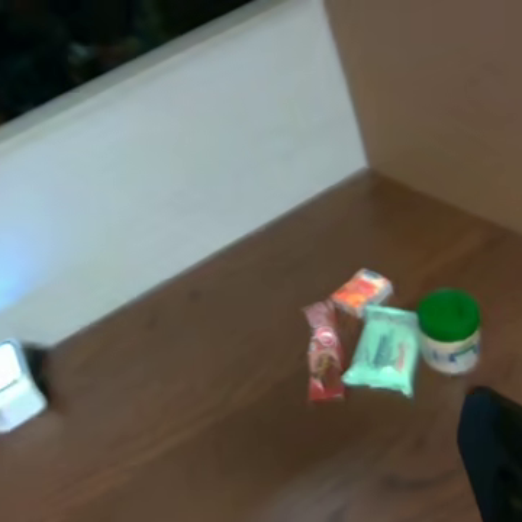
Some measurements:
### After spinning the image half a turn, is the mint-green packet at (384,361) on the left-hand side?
yes

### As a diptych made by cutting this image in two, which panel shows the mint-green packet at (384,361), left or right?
right

